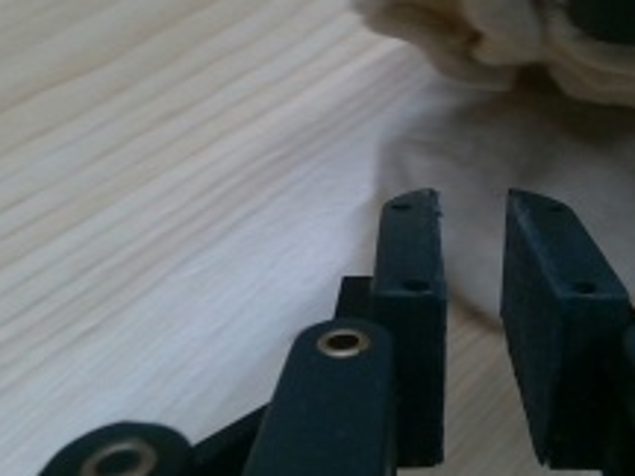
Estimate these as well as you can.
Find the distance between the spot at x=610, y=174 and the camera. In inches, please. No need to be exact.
Roughly 6 in.
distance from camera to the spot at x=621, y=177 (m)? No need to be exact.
Roughly 0.16 m.
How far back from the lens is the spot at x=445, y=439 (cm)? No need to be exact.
Roughly 13 cm.
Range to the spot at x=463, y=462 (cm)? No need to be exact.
Roughly 12 cm.
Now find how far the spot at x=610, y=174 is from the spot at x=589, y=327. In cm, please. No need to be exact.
Roughly 10 cm.
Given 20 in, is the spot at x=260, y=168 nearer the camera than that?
Yep.
